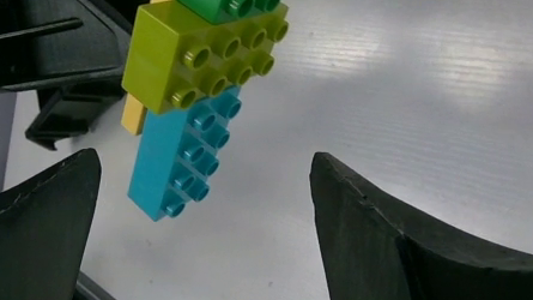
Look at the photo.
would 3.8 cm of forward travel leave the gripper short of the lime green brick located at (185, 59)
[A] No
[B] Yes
A
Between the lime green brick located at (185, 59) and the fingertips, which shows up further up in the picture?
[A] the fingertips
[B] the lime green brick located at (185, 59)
B
